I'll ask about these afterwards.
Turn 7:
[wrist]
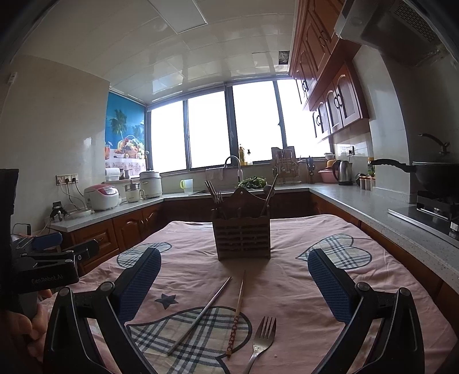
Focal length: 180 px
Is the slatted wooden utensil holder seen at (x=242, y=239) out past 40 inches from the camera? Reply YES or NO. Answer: NO
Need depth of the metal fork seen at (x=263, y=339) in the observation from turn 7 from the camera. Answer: 7.2 inches
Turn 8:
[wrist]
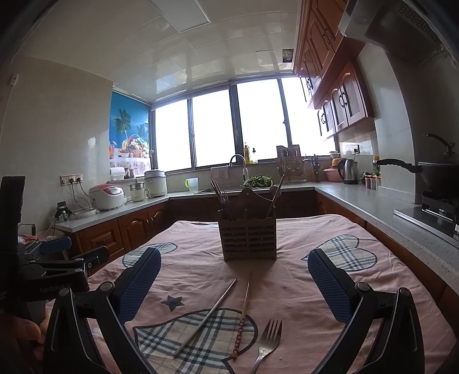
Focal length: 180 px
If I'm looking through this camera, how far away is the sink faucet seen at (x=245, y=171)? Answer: 77.4 inches
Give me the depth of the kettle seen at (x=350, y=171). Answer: 52.0 inches
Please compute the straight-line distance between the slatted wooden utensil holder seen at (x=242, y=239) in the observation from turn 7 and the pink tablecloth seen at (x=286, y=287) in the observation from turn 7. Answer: 7.0 inches
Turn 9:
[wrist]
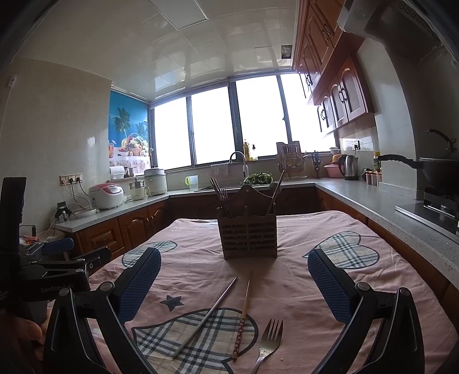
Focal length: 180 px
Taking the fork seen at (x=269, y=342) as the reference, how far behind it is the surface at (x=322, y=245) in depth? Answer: 10.0 inches
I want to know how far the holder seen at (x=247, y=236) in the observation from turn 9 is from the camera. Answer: 17.0 inches
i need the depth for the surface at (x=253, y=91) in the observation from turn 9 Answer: 82.7 inches
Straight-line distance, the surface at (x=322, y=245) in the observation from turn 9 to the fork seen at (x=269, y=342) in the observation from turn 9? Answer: 12.9 inches
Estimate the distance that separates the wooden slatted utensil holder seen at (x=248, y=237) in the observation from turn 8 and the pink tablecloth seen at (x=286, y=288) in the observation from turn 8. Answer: 6.6 inches
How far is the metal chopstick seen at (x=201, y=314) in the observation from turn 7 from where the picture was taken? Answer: 9.6 inches
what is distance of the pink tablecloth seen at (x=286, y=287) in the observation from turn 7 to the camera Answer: 11.8 inches
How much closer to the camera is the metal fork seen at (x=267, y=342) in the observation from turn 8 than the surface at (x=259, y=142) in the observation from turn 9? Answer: 79.1 inches
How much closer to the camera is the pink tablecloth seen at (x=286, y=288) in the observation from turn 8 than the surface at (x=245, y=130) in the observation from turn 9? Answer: 75.2 inches
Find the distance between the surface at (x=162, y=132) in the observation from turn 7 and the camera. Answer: 97.1 inches
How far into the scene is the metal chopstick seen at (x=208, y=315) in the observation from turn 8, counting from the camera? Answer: 9.8 inches
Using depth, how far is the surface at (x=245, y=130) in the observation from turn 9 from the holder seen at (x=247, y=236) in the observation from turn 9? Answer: 80.2 inches
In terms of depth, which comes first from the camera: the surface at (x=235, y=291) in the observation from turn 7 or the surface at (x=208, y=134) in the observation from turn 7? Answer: The surface at (x=235, y=291) in the observation from turn 7
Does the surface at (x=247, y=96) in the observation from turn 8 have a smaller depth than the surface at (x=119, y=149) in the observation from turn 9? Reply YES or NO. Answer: NO
